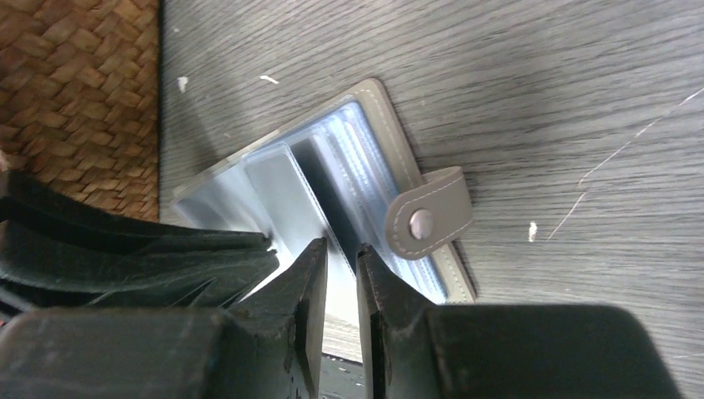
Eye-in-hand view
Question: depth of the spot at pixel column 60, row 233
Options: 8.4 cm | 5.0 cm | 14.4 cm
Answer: 14.4 cm

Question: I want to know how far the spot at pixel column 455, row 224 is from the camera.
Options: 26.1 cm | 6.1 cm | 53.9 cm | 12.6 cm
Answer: 12.6 cm

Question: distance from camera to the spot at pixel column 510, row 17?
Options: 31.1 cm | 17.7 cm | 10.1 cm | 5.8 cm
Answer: 10.1 cm

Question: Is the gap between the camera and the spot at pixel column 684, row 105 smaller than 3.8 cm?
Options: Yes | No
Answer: No

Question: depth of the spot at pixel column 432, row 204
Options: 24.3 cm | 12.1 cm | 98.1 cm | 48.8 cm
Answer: 12.1 cm

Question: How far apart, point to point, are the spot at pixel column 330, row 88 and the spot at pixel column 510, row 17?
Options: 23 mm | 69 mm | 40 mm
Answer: 69 mm

